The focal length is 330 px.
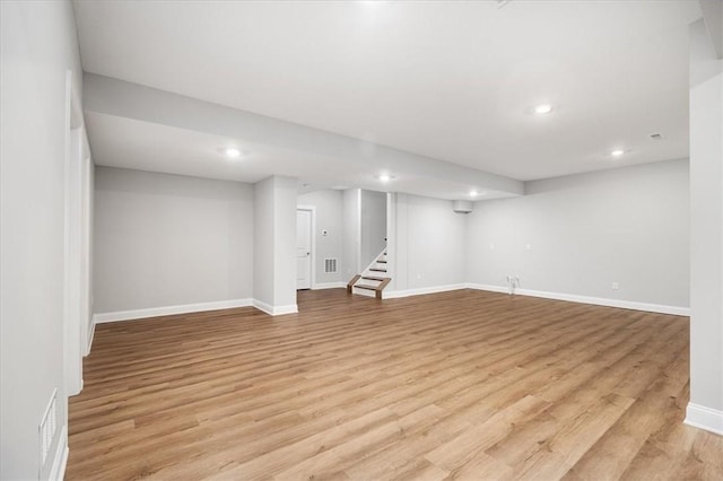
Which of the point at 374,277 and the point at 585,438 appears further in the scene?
the point at 374,277

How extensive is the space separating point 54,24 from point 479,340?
450 cm

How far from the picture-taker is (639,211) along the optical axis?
6.02 m

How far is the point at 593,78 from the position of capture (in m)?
2.93

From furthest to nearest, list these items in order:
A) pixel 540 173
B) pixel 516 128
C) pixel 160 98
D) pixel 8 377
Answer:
pixel 540 173, pixel 516 128, pixel 160 98, pixel 8 377

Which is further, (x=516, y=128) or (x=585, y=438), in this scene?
(x=516, y=128)

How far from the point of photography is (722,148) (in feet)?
6.72

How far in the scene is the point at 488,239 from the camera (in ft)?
27.9

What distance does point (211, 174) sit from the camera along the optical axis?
17.9ft

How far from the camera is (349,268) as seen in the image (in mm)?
9164

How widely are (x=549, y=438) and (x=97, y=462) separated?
2624mm

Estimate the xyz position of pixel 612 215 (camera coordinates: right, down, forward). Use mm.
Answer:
(4810, -486, 6336)

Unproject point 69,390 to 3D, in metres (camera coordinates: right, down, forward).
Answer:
(-2.28, 1.17, 2.58)

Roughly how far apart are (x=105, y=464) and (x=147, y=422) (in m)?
0.43

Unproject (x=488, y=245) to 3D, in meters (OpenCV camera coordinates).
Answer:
(3.26, 0.13, 8.50)

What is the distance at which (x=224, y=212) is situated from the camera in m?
5.98

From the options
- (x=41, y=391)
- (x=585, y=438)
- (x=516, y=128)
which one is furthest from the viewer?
(x=516, y=128)

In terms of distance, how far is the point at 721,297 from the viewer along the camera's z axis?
2.05m

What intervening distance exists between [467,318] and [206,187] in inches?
196

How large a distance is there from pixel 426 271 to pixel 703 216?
240 inches

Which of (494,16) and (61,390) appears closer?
(61,390)

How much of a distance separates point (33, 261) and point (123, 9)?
1.80 metres

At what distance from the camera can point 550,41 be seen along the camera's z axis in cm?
241
